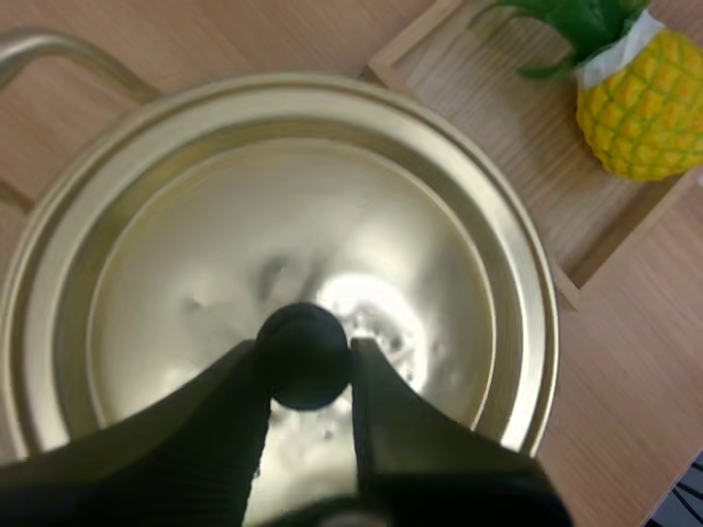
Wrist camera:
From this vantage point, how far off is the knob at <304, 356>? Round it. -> The knob at <304, 356> sits about 12 cm away.
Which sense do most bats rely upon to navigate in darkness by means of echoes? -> Hearing, through echolocation.
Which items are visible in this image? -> A gold-coloured lid with a dark knob, a metal handle, a wooden tray, a yellow pineapple and part of a dark gripper are visible.
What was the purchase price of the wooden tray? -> The photo cannot show that.
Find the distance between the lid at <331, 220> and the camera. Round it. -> Somewhere near 15 cm.
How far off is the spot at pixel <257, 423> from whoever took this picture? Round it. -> The camera is 12 cm from the spot at pixel <257, 423>.
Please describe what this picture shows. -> The picture shows a dark gripper over a round, gold-coloured metal lid with a black knob, beside a wooden tray holding a yellow toy-like pineapple on a wood-grain surface.
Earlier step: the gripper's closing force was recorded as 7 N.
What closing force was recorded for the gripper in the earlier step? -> The recorded closing force was 7 N.
